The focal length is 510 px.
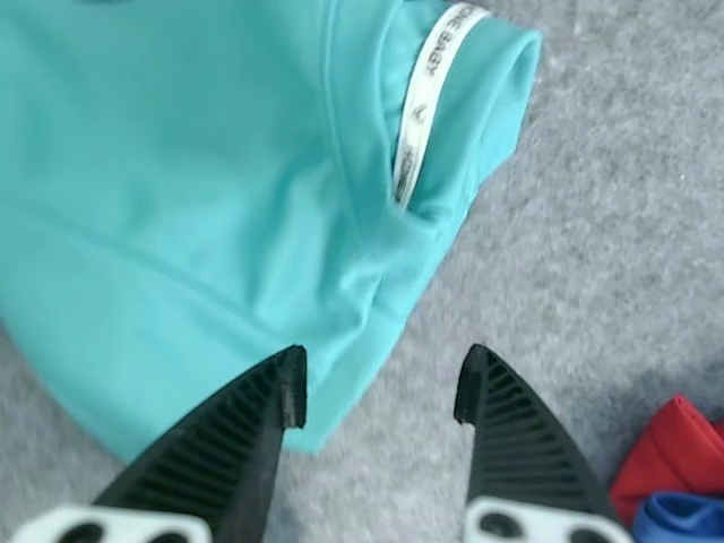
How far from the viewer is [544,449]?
9.0 cm

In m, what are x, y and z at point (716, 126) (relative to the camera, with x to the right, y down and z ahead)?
(0.140, -0.054, 0.199)

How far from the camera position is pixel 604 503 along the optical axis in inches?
3.12

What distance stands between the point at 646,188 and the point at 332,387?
0.14m

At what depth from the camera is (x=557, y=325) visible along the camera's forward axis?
20.8 centimetres

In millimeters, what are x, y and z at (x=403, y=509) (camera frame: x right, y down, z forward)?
(20, 102, 216)

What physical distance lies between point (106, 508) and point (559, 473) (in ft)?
0.23

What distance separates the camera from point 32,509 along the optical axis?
20.8 cm

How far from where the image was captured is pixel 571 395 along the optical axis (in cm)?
21.3

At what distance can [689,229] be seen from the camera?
205 mm

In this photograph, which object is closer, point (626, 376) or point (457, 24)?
point (457, 24)

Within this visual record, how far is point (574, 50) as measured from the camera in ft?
0.63

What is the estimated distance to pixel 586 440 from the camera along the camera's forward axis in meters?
0.22

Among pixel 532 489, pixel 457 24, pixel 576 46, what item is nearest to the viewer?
pixel 532 489

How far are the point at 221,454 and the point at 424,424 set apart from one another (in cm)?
13.6

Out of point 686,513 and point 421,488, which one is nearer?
point 686,513

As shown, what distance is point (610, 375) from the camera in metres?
0.21

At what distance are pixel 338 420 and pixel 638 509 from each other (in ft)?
0.37

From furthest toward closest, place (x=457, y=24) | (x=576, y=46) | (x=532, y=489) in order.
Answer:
(x=576, y=46) → (x=457, y=24) → (x=532, y=489)

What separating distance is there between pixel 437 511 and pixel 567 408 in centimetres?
6.9

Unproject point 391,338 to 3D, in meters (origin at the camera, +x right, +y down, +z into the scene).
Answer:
(0.015, 0.028, 0.199)

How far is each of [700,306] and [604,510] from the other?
6.63 inches
